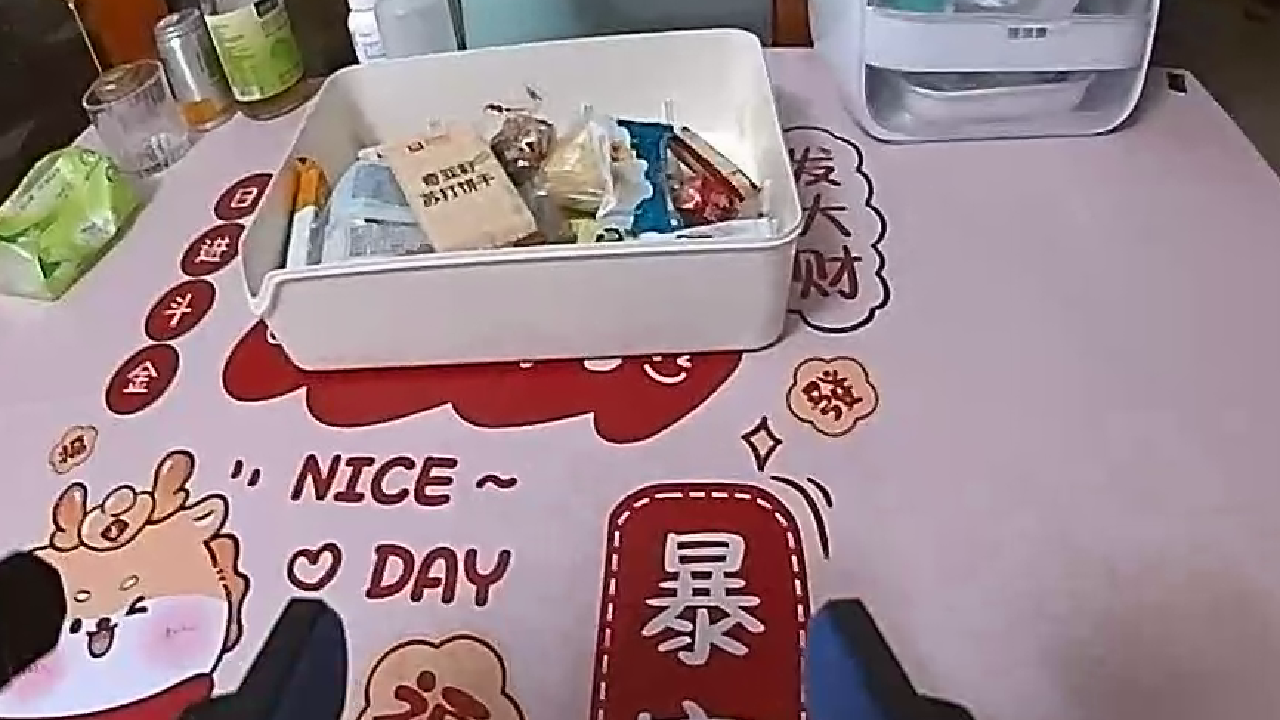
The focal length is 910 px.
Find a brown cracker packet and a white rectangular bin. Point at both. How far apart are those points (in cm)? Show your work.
Brown cracker packet: at (451, 176), depth ≈ 51.4 cm
White rectangular bin: at (689, 290), depth ≈ 46.0 cm
Offset across the image ≈ 14.9 cm
Depth offset = 51.4 - 46.0 = 5.4 cm
Straight-line distance = sqrt(offset across the image^2 + depth offset^2) = sqrt(14.9^2 + 5.4^2) = 15.8 cm
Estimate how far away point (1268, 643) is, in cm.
32.2
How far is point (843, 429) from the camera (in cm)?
45.3
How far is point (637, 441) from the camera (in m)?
0.465
